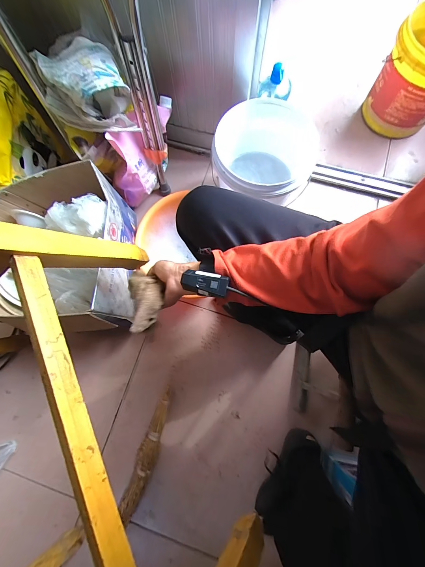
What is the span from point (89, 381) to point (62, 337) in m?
0.489

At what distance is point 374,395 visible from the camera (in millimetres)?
259

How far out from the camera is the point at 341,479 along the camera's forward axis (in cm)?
58.0

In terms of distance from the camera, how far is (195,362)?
0.757m

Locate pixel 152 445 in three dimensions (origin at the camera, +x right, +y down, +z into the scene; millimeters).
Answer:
(-160, 432, 666)

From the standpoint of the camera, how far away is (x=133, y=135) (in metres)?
0.674

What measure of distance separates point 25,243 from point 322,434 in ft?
2.592

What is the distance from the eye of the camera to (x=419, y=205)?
0.683 feet

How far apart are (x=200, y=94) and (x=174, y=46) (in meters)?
0.152

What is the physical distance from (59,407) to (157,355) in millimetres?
495

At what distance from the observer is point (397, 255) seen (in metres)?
0.218

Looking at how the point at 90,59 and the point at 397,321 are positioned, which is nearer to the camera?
the point at 397,321

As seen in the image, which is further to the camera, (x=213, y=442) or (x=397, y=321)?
(x=213, y=442)

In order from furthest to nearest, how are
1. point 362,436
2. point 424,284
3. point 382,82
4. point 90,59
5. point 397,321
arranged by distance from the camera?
point 382,82
point 90,59
point 362,436
point 397,321
point 424,284

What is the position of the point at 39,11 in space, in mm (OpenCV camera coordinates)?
(-455, -715, 657)

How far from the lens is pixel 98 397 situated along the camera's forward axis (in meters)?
0.724

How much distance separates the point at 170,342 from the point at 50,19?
3.080 feet

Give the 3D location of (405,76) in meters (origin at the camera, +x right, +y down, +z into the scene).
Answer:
(0.571, -0.613, 0.740)

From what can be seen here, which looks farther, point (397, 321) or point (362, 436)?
point (362, 436)

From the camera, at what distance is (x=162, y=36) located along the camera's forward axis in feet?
2.044

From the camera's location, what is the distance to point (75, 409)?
28.8 centimetres

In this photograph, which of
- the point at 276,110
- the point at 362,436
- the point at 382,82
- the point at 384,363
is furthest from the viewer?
the point at 382,82

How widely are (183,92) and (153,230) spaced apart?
447 millimetres
